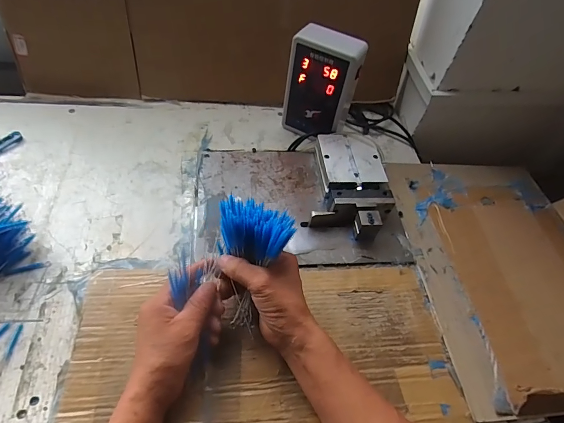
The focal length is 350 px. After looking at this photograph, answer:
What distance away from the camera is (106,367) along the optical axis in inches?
15.69

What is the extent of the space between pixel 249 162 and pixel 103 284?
294 millimetres

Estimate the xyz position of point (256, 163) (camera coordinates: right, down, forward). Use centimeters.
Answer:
(-4.5, -8.3, 60.8)

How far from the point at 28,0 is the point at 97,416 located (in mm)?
680

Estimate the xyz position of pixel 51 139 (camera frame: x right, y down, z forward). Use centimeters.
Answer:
(-40.6, -12.7, 61.2)

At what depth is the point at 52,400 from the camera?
37.4 centimetres

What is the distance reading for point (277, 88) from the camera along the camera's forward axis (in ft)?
2.363

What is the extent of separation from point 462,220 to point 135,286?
1.683 feet

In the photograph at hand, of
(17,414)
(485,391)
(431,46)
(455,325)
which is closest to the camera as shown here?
(17,414)

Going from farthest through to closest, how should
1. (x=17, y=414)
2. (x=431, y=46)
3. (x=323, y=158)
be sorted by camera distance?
(x=431, y=46) > (x=323, y=158) > (x=17, y=414)

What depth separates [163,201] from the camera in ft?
1.817

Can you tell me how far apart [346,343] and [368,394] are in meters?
0.088

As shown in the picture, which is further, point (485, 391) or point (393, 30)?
point (393, 30)

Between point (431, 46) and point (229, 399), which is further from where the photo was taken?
point (431, 46)

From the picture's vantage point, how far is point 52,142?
60.8 cm

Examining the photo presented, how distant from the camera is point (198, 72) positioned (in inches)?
27.20

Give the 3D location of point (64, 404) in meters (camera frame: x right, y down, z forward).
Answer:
(-0.232, 0.206, 0.371)

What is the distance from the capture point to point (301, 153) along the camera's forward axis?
645 mm

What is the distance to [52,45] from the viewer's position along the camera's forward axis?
64.7cm

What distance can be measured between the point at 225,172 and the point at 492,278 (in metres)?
0.439

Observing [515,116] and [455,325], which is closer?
[455,325]

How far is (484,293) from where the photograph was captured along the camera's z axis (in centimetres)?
51.0

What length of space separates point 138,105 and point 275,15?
1.030 ft
